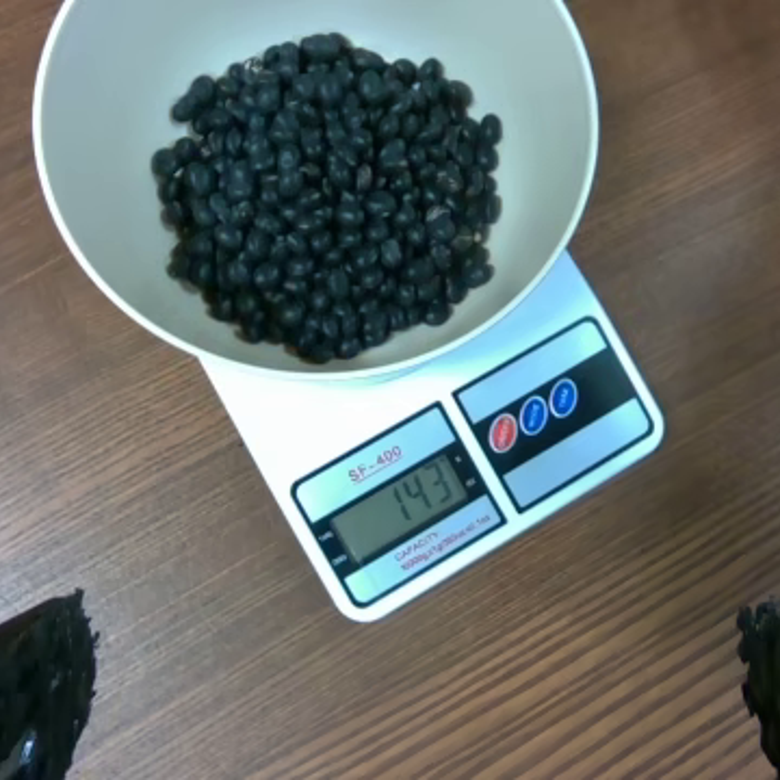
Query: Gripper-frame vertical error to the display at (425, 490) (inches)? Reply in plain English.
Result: The gripper's vertical error to the display at (425, 490), expressed in its own frame, is 3.4 inches down.
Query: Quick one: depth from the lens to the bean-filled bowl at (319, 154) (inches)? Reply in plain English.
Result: Somewhere near 10.1 inches.
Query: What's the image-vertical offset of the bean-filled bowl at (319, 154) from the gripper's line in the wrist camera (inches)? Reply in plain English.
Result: 1.4 inches up relative to the gripper axis.
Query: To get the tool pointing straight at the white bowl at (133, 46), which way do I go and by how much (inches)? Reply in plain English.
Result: 4.0 inches to the left and 2.9 inches up to line up with the white bowl at (133, 46).
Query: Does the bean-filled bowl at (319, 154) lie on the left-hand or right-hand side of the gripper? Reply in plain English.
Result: For the bean-filled bowl at (319, 154), it's left.
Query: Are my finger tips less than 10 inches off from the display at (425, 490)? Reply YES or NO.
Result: YES.
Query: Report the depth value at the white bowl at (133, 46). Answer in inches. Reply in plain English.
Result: About 9.3 inches.
